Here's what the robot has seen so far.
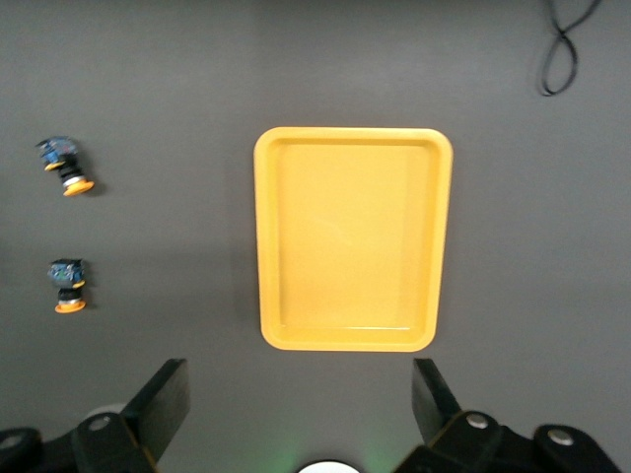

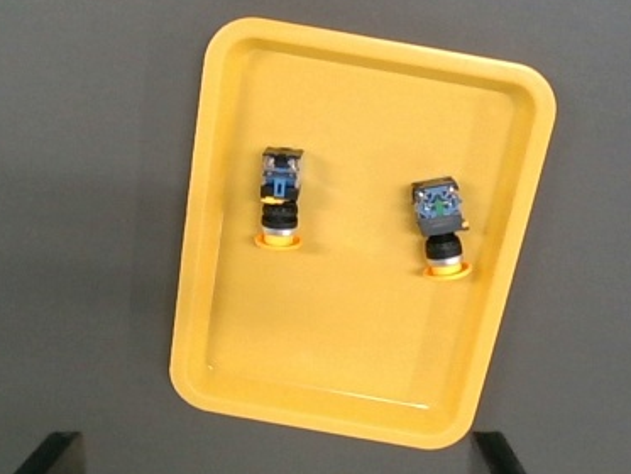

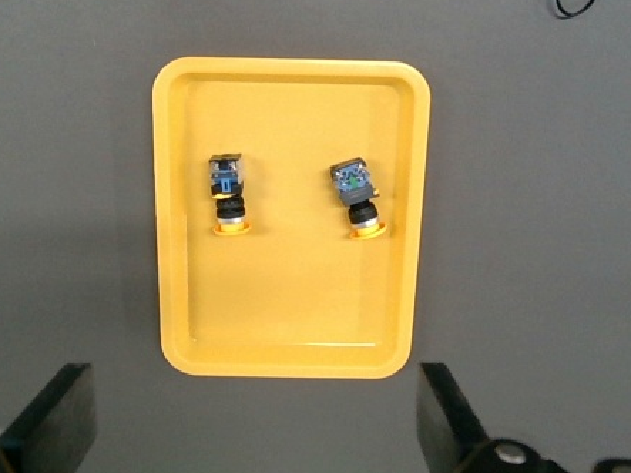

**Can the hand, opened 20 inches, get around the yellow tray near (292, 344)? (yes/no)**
Yes.

